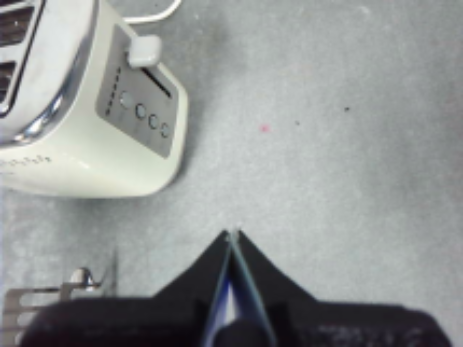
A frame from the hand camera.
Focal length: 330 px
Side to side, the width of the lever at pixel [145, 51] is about 28 mm.
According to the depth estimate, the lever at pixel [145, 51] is 265 mm from the camera.
